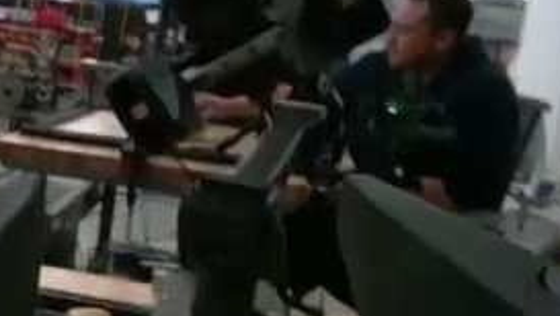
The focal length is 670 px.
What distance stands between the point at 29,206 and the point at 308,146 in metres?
0.694

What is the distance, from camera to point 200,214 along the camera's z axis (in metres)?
0.572

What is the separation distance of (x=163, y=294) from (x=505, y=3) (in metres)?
4.812

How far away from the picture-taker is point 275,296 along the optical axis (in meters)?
0.708

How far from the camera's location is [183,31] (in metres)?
0.446

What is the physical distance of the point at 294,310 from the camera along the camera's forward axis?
690 millimetres

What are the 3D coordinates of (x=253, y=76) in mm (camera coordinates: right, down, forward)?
(-19, -54, 447)

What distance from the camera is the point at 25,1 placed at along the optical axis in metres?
4.895

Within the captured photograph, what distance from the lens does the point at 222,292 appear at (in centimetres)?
58.6

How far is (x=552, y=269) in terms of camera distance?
0.081 meters

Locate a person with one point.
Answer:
(427, 95)

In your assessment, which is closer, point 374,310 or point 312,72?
point 374,310

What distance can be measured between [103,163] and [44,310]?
101.7 centimetres

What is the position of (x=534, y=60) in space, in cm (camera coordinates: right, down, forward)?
(168.9, -68.3, 495.4)

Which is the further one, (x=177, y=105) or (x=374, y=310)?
(x=177, y=105)

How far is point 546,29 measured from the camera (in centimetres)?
492.0

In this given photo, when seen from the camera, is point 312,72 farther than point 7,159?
No
